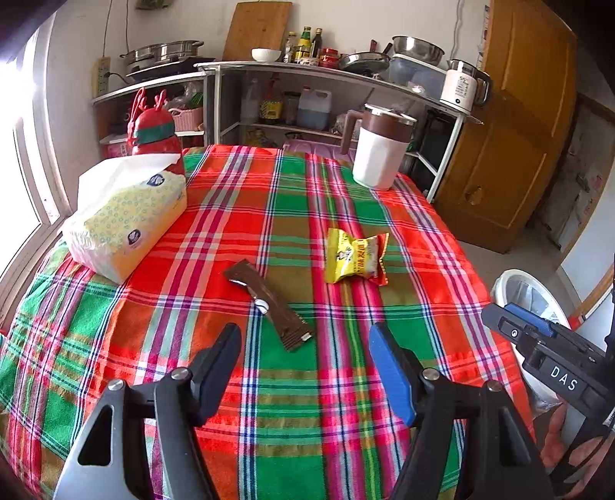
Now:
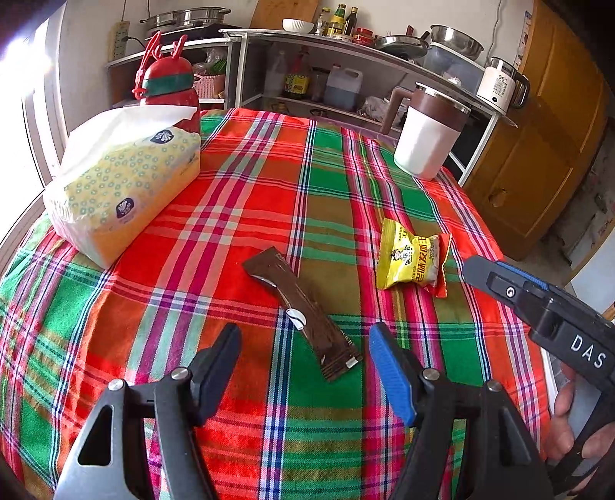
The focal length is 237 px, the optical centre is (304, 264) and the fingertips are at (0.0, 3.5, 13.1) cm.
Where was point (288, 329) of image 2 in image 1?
[258, 316]
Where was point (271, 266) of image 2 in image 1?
[244, 273]
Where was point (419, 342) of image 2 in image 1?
[365, 322]
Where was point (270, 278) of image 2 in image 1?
[244, 281]
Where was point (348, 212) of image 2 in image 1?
[306, 227]
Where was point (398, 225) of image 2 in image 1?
[341, 232]
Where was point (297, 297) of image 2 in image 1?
[262, 292]
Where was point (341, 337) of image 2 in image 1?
[297, 319]
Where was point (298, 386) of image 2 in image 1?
[265, 355]
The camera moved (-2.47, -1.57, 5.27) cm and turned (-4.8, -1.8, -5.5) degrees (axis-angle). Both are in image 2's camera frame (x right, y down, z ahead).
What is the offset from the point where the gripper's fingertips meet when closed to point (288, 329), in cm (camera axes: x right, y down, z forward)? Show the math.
In image 1: (258, 316)
Lens distortion: small
Corrected for the turn = (258, 316) rotated by (4.8, 1.8, 5.5) degrees = (263, 291)
Disparity in y = 291 − 329 = -38 px
Pixels from centre = 291 − 264 = 27 px
Depth = (focal length × move down − pixels from centre × move ahead) / disparity = (237 × (-1.57) − 27 × 5.27) / (-38) = (-372.09 − 142.29) / (-38) = -514.38 / (-38) = 13.5 cm
Right of the camera = (x − centre x) × depth / focal length = (288 − 304) × 13.5 / 237 = -0.9 cm
Down from the camera = (y − centre y) × depth / focal length = (329 − 264) × 13.5 / 237 = 3.7 cm
Offset = (right, down, depth) − fingertips = (-0.9, 3.7, 13.5) − (0.0, 3.5, 13.1) = (-0.9, 0.2, 0.4) cm
Between the fingers? yes
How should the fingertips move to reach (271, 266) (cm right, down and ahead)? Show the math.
In image 1: (244, 273)
Lens distortion: too large to triangulate
Depth by eye ≈ 15.0 cm
Right of the camera = (x − centre x) × depth / focal length = (271 − 304) × 15.0 / 237 = -2.1 cm
Down from the camera = (y − centre y) × depth / focal length = (266 − 264) × 15.0 / 237 = 0.1 cm
Offset = (right, down, depth) − fingertips = (-2.1, 0.1, 15.0) − (0.0, 3.5, 13.1) = (-2.1, -3.4, 1.9) cm
Between the fingers? no
